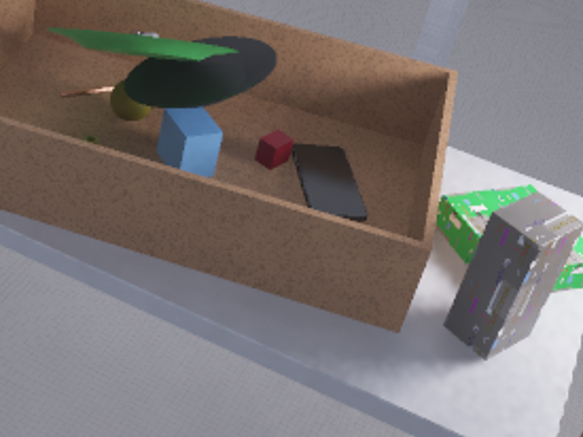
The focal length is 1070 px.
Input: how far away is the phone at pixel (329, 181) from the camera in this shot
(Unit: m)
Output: 1.37 metres.
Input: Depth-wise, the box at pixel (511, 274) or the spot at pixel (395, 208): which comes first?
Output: The box at pixel (511, 274).
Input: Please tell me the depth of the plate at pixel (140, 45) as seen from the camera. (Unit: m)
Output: 1.22 metres.
